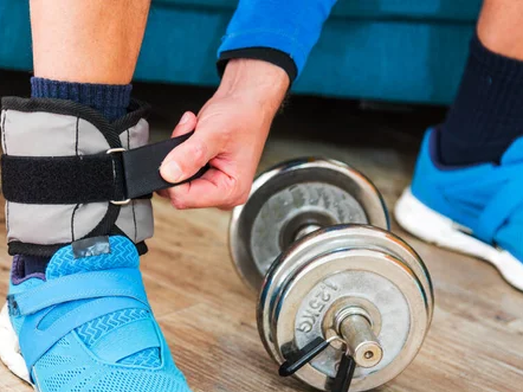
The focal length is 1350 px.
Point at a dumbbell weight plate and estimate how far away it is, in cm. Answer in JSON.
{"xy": [339, 288], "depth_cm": 114.9}
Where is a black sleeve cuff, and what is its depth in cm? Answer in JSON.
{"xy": [260, 56], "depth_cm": 128.2}
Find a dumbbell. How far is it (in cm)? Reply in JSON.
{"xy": [329, 276], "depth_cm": 114.4}
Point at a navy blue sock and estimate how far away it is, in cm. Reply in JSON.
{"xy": [83, 96], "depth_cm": 110.6}
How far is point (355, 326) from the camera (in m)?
1.14
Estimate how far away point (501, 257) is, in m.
1.55
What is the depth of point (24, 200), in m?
1.11
